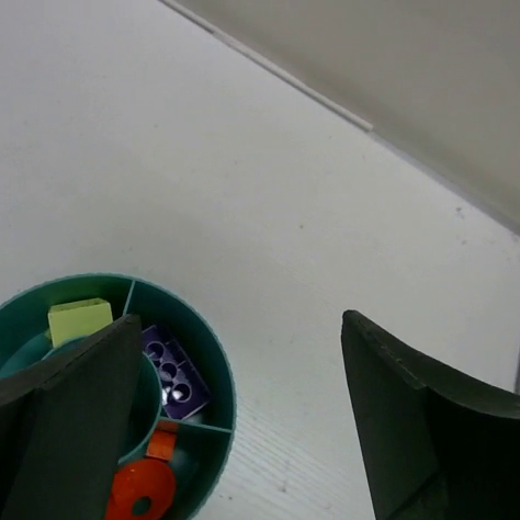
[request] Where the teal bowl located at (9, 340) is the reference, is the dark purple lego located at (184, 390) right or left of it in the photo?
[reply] right
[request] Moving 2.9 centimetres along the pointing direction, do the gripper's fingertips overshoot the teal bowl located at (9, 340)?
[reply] Nope
